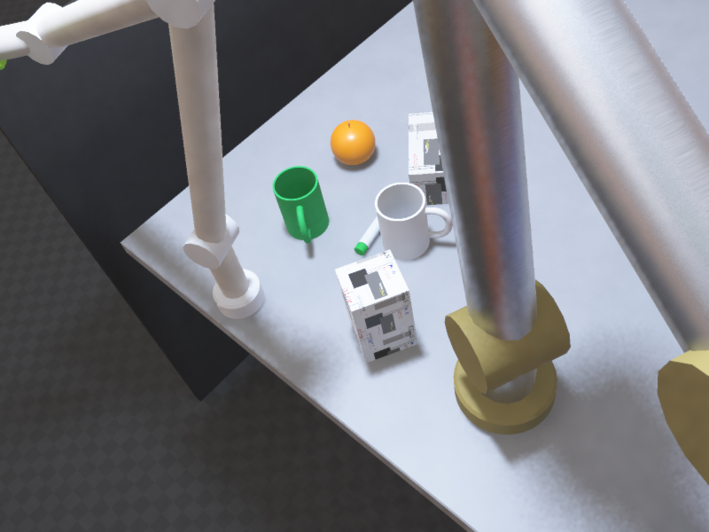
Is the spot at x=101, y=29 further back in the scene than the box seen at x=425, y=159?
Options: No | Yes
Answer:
No
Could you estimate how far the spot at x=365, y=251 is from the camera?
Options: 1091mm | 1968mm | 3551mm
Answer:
1091mm
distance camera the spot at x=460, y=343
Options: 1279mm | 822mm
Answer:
822mm
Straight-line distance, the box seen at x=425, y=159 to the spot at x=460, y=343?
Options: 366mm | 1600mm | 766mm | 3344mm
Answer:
366mm
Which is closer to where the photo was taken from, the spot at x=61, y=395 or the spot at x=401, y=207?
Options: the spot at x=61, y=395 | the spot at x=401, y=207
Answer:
the spot at x=401, y=207
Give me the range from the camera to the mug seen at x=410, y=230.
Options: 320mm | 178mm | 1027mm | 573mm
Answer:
1027mm
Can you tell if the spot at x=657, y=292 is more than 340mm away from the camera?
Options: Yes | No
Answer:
Yes
